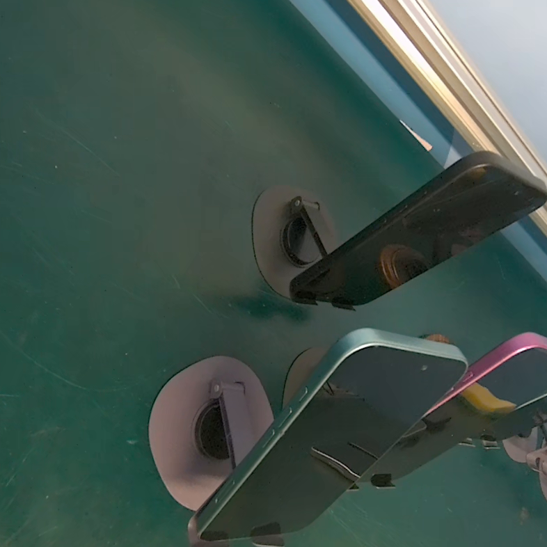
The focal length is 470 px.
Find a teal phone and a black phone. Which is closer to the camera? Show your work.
Teal phone: pixel (384, 377), depth ≈ 18.0 cm
Black phone: pixel (481, 194), depth ≈ 22.4 cm
Comparison: 18.0 < 22.4
Closer to the camera: teal phone
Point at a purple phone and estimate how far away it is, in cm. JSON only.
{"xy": [500, 388], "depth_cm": 23.5}
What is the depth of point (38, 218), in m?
0.238
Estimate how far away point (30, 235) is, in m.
0.235
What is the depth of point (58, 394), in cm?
23.3
